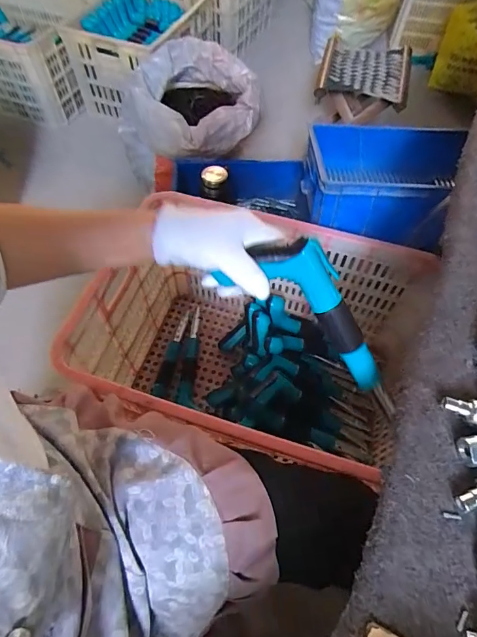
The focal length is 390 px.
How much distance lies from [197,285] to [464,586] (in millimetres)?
846

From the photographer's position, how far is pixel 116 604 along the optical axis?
377 millimetres

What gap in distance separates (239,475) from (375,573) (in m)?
0.19

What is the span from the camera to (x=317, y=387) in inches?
35.93

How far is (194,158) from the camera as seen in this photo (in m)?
1.17

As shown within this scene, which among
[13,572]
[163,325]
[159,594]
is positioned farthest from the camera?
[163,325]

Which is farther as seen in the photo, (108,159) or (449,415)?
(108,159)

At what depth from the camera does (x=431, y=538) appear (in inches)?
11.05

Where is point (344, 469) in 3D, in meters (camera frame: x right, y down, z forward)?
(0.141, 0.200, 0.513)

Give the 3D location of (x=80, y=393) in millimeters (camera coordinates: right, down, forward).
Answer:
(-198, 94, 483)

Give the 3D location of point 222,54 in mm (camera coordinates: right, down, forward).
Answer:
(-51, -829, 1210)

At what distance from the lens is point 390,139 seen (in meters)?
0.93

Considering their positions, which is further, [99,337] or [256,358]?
[256,358]

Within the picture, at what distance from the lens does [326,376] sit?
920mm

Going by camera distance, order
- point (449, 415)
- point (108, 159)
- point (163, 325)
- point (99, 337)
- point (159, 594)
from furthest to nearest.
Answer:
1. point (108, 159)
2. point (163, 325)
3. point (99, 337)
4. point (159, 594)
5. point (449, 415)

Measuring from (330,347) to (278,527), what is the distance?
0.59 metres

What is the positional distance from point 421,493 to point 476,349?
146mm

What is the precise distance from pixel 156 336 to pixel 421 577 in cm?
82.8

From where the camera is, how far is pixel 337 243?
751 mm

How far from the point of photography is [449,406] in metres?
0.32

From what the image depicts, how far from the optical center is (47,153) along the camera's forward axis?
1.70m

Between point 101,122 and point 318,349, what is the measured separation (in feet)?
4.23
